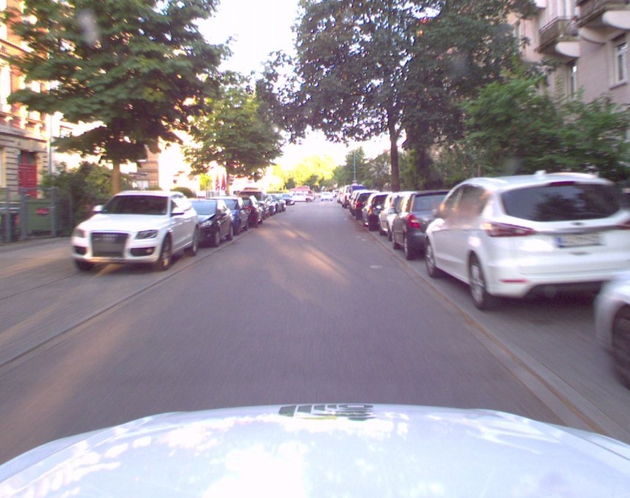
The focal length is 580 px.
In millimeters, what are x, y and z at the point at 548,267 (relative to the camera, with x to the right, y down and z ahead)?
(2579, 177, 6453)

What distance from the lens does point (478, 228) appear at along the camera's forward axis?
7.20 metres

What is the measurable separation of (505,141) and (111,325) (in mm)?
11764

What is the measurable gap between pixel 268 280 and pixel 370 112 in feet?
47.2

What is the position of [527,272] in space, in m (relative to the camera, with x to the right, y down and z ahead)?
(2.37, 0.23, 6.52)

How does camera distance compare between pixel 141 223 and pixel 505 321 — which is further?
pixel 141 223

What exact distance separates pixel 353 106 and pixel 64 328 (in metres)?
21.6

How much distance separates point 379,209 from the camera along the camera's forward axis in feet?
64.3

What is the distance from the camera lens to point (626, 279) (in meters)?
4.40

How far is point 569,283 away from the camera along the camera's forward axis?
235 inches

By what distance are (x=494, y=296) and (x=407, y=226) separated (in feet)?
18.8

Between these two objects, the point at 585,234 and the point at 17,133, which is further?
the point at 17,133

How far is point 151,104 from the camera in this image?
577 inches

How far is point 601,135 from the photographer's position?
14.9 metres

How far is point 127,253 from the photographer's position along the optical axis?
1149 cm

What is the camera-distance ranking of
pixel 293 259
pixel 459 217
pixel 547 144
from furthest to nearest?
pixel 547 144, pixel 293 259, pixel 459 217

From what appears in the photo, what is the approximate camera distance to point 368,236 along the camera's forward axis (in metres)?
20.7

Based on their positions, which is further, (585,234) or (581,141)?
(581,141)

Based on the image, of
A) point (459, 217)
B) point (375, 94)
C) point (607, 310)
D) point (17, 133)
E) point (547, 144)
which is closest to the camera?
point (607, 310)

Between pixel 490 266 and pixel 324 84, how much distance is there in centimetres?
1959

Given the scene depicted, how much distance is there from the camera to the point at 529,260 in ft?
21.3

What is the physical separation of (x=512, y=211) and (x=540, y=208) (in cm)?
30

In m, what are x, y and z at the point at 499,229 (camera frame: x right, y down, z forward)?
(2.13, -0.24, 6.72)
